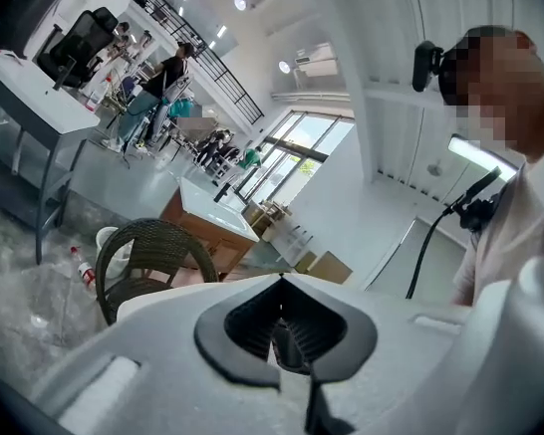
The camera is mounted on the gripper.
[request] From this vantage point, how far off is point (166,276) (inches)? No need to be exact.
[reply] That's 29 inches.
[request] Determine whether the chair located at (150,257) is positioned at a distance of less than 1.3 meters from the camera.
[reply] Yes.
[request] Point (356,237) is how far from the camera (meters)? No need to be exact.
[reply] The depth is 2.63 meters.
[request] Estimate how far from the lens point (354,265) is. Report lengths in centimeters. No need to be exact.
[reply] I'd estimate 249 centimeters.
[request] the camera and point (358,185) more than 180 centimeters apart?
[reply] Yes.
